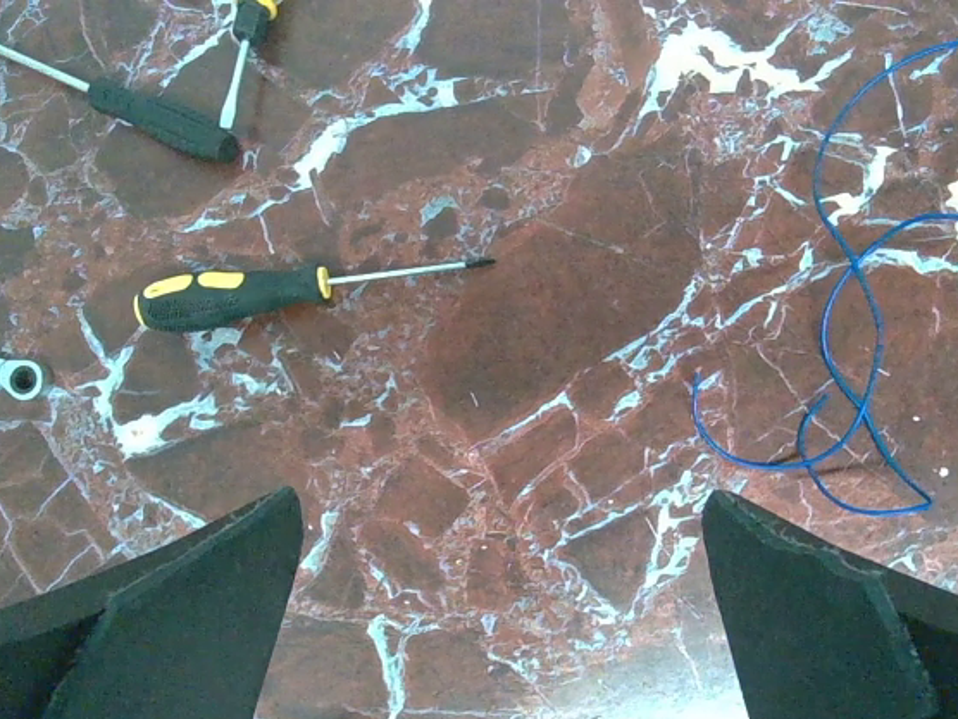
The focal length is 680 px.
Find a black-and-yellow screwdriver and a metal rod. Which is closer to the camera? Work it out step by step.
Black-and-yellow screwdriver: pixel (185, 302), depth: about 28.9 cm
Metal rod: pixel (2, 50), depth: about 32.6 cm
Compare the depths: 28.9 < 32.6
Closer to the camera: black-and-yellow screwdriver
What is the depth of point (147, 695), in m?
0.091
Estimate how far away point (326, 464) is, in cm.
30.2
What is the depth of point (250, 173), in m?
0.315
